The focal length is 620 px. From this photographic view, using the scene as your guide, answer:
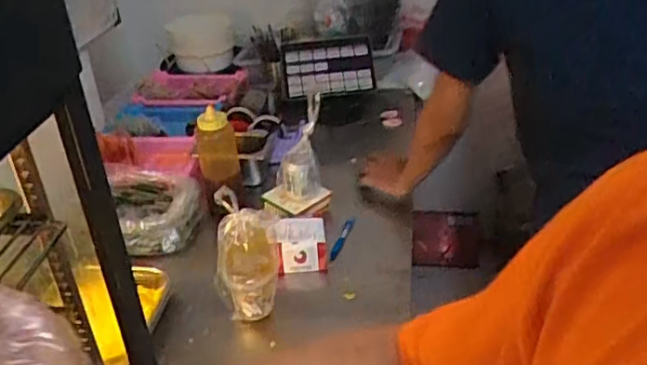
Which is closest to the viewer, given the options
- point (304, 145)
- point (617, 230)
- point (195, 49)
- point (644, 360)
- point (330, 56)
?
point (644, 360)

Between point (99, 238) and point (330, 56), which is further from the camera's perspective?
point (330, 56)

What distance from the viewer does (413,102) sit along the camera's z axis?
1.59 meters

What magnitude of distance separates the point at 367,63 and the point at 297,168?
473mm

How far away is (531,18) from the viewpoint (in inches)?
35.96

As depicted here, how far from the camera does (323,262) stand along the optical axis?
1.12 metres

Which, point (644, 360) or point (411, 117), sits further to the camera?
point (411, 117)

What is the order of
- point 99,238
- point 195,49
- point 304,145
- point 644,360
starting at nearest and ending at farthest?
1. point 644,360
2. point 99,238
3. point 304,145
4. point 195,49

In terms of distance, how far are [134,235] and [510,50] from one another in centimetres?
73.4

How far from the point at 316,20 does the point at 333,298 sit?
82.8 centimetres

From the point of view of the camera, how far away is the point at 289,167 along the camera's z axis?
1168 mm

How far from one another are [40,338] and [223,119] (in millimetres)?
850

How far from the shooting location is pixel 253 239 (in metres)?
0.93

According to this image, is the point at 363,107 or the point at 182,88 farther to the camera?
the point at 182,88

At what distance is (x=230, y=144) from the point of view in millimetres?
1265

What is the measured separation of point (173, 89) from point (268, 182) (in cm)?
47.7

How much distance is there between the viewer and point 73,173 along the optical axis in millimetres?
629

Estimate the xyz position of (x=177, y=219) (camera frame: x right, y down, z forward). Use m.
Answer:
(-0.279, 0.070, 1.191)

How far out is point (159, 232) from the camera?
118.2 cm

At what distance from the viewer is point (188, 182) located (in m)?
1.25

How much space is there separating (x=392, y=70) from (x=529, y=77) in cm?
62.9

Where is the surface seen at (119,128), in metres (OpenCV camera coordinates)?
(-0.479, -0.128, 1.464)

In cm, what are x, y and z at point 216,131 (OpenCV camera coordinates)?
(-21.0, -9.9, 122.0)
